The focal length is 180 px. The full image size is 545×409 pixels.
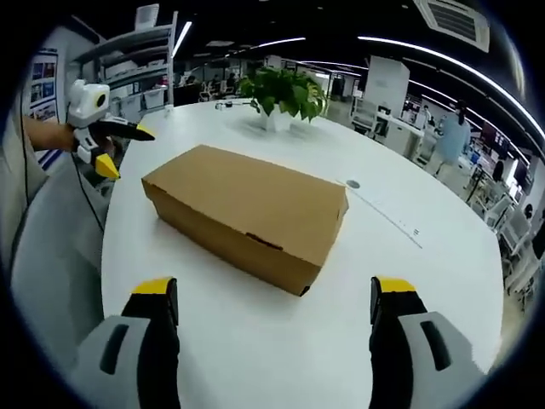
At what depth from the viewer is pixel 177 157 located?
0.299 m

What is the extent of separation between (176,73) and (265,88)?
643.9 cm

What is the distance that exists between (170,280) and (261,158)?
45.6cm

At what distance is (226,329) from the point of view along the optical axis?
0.555 feet

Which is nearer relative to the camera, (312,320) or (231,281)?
(312,320)

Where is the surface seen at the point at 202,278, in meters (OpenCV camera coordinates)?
(-0.100, 0.108, 0.221)

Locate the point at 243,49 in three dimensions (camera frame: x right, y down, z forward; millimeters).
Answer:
(-1091, -5442, 4680)

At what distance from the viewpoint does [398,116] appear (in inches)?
152.69

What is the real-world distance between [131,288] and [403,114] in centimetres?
595.9

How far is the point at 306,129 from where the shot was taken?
2.662 ft

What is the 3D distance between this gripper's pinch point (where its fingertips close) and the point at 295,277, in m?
0.062

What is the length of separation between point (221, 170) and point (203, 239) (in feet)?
0.354

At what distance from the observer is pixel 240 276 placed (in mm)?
231

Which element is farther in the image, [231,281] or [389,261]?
[389,261]

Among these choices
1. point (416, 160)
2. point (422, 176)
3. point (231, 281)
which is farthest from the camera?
point (416, 160)

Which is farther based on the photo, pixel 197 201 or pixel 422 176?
pixel 422 176

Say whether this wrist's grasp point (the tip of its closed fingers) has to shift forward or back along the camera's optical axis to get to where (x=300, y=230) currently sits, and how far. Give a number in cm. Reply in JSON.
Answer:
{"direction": "forward", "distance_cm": 5.6}

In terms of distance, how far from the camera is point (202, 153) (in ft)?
1.026

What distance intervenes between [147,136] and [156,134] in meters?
0.590

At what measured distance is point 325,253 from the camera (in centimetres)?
16.3

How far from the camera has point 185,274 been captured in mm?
219

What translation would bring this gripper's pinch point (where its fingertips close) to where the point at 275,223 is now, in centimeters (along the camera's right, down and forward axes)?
(-0.9, -3.1, 6.2)

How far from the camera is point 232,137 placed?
2.134 ft

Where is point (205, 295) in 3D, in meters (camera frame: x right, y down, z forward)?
(-0.090, 0.124, 0.202)

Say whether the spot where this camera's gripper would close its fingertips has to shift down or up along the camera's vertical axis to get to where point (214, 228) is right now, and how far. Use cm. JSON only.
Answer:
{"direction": "up", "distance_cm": 2.3}

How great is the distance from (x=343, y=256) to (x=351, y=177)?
0.933 ft

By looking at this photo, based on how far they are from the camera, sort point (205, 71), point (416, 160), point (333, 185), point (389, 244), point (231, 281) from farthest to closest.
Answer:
point (205, 71) → point (416, 160) → point (389, 244) → point (333, 185) → point (231, 281)
